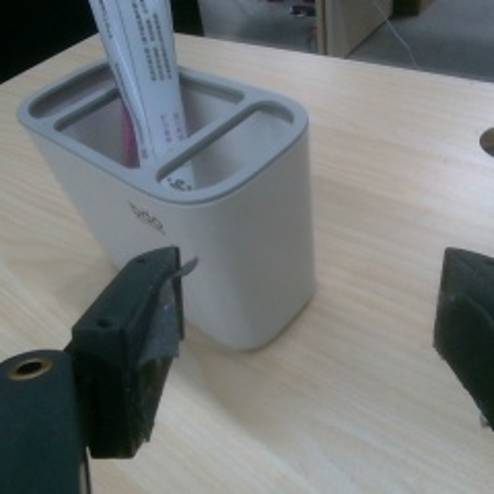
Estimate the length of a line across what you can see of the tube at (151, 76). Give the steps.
Real span: about 2.9 cm
Endpoints: (118, 84), (176, 70)
Span in pixels = sqrt((176 - 118)^2 + (84 - 70)^2) = 60 px
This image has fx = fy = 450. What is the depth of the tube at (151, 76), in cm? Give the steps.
Distance = focal length * real span / span in pixels = 450 * 2.9 / 60 = 21.8 cm
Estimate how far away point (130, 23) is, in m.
0.206
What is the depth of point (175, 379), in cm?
23.8
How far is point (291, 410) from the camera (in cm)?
21.9
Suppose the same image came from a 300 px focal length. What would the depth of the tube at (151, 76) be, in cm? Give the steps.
Distance = focal length * real span / span in pixels = 300 * 2.9 / 60 = 14.5 cm
